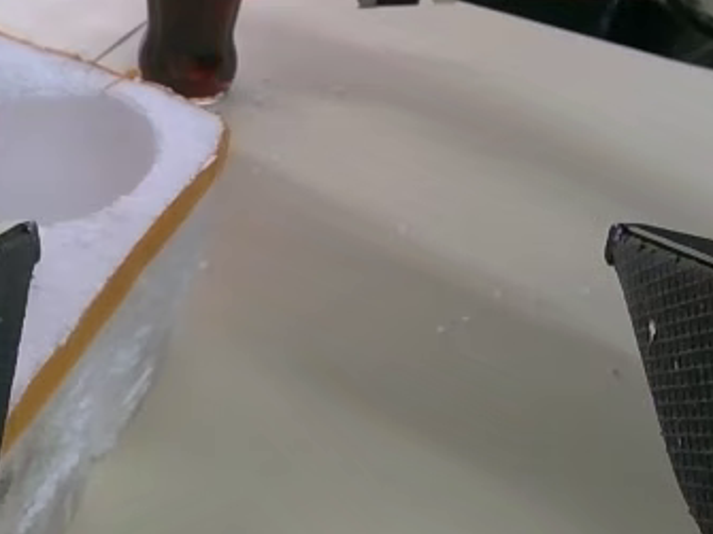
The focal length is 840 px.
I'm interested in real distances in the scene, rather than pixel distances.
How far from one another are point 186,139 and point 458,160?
0.235 meters

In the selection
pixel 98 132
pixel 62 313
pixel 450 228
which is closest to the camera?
pixel 62 313

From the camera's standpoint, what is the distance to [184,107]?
0.879 ft

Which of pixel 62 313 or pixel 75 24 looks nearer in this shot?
pixel 62 313

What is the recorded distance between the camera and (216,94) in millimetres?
458

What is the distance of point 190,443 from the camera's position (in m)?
0.290

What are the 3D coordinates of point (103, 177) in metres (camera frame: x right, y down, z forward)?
(-0.078, -0.027, 0.252)

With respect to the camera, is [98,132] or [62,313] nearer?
[62,313]

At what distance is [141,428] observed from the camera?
290mm

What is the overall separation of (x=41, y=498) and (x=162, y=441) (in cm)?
6.9

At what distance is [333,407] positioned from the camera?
0.316 m

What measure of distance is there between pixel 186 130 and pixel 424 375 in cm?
13.9

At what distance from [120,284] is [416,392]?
0.147m

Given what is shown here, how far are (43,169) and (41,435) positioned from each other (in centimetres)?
9.4

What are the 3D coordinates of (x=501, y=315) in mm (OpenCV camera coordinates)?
(60, 20, 374)

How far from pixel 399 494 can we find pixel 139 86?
0.163 metres

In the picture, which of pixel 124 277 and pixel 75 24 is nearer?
pixel 124 277

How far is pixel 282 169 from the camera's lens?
424 mm

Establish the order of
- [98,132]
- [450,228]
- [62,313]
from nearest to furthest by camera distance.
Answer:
[62,313] → [98,132] → [450,228]

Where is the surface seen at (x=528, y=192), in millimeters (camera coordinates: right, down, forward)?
(89, -40, 453)

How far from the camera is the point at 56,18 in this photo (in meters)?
0.499

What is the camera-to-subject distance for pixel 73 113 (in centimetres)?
26.7

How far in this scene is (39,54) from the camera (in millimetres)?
276
